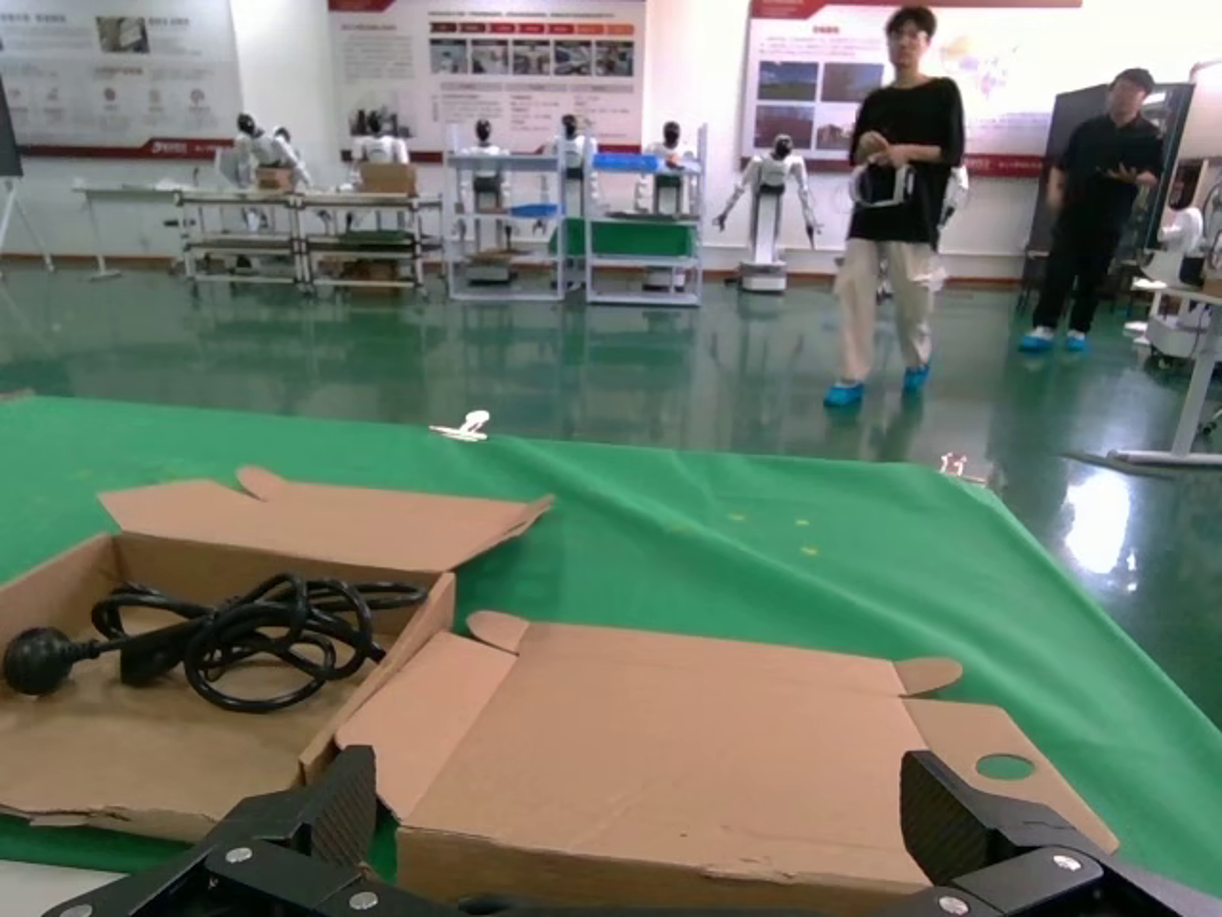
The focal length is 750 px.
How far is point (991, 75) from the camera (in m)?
5.245
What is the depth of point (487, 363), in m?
3.738
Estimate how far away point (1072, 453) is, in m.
2.845
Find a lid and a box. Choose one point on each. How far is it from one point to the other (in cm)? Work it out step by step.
Lid: pixel (396, 530), depth ≈ 57.7 cm
Box: pixel (155, 763), depth ≈ 37.8 cm
Difference in the image plane ≈ 12.1 cm
Depth difference = 57.7 − 37.8 = 19.9 cm
Straight-line distance = √(difference in the image plane² + depth difference²) = √(12.1² + 19.9²) = 23.3 cm
